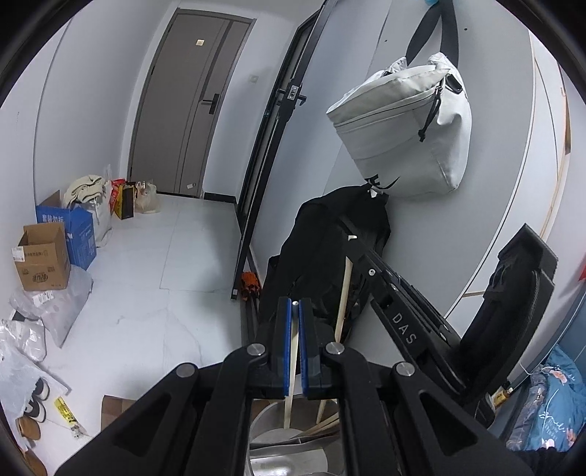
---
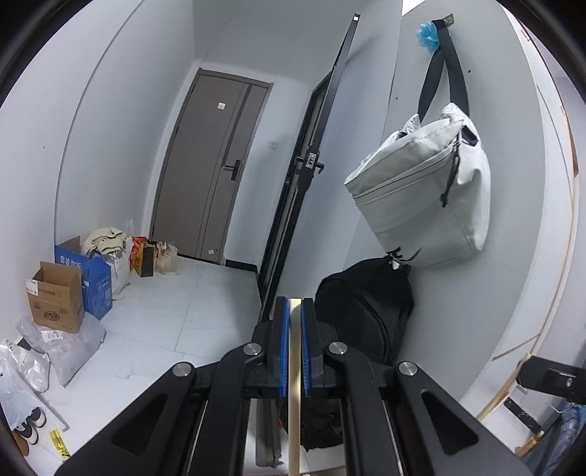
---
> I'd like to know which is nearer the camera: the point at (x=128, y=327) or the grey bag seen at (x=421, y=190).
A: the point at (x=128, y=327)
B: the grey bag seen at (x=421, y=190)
B
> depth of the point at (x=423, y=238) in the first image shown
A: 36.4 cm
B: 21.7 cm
A
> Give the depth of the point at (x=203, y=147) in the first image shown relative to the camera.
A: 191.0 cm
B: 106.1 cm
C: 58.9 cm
A
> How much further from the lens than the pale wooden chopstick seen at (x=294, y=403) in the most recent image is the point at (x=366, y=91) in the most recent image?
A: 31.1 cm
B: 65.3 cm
B
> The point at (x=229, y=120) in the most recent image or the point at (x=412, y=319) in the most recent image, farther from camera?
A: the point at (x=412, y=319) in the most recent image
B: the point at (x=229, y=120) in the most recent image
B
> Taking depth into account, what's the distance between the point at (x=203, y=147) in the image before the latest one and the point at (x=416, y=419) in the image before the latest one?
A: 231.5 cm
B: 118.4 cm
A
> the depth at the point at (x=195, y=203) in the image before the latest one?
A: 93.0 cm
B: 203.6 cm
B
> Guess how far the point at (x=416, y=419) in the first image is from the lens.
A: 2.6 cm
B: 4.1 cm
B
